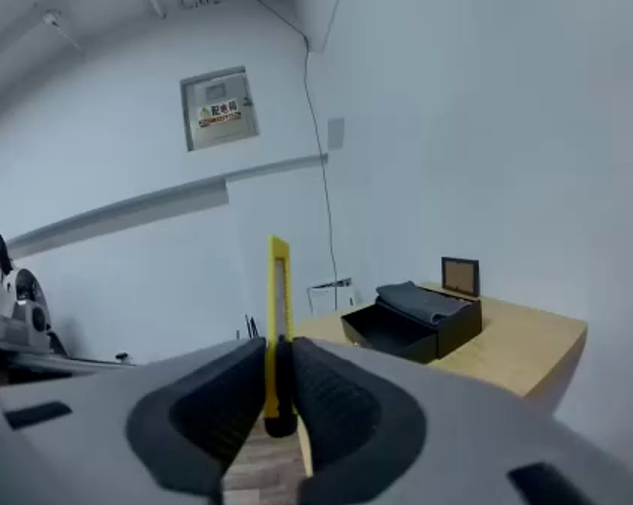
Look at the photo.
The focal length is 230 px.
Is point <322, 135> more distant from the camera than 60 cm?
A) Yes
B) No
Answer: A)
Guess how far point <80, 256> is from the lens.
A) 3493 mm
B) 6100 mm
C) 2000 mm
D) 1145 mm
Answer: D)
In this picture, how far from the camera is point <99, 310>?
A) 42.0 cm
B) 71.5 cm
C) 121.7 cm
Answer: C)
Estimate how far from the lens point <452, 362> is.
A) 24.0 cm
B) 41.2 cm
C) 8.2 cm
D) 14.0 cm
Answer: B)
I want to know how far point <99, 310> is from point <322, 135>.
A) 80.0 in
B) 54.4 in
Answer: A)
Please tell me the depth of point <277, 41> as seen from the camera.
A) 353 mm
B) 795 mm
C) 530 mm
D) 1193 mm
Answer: D)
